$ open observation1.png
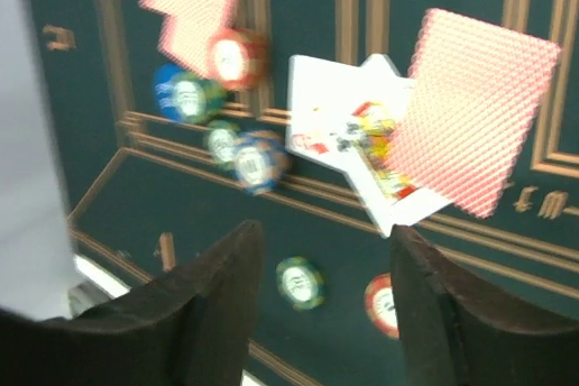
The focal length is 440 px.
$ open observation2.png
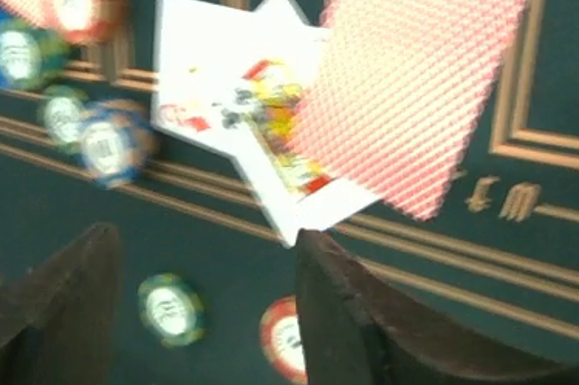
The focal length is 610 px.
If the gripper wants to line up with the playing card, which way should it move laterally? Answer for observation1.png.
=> Right
